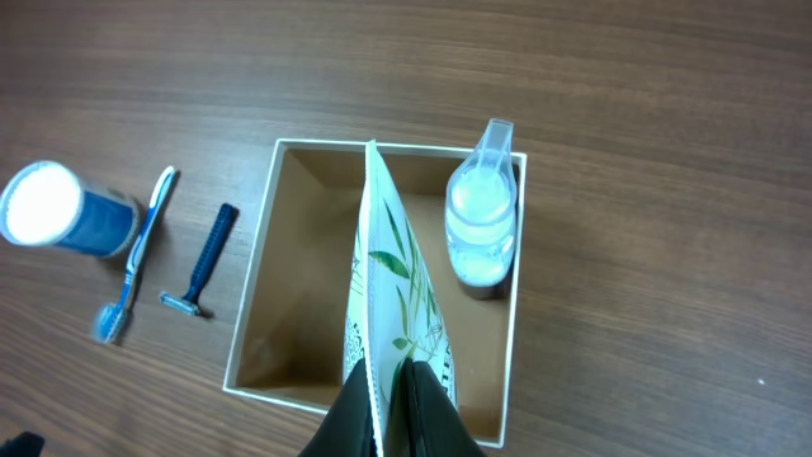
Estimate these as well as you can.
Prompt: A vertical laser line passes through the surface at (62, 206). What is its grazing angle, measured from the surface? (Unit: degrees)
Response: 84°

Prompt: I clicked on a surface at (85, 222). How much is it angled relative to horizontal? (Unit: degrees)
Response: 88°

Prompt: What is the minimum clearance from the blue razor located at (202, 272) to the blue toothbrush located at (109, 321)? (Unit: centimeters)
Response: 3.6 cm

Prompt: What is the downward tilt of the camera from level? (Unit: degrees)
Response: 73°

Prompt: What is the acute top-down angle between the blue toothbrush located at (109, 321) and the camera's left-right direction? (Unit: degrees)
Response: 71°

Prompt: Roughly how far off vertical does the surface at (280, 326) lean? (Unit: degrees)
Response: 2°

